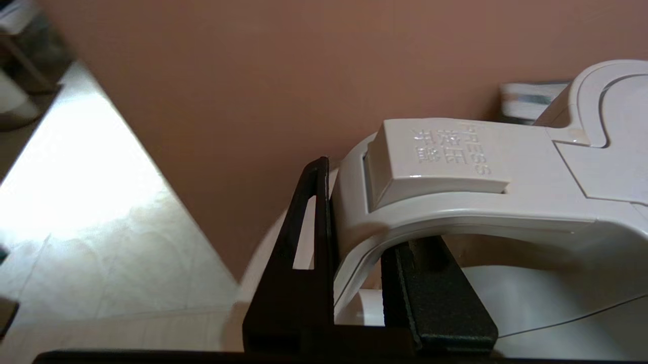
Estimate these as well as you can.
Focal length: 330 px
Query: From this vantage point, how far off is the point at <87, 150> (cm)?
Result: 173.0 cm
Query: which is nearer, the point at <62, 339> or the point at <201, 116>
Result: The point at <201, 116>
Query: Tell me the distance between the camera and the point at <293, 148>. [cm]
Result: 52.6 cm
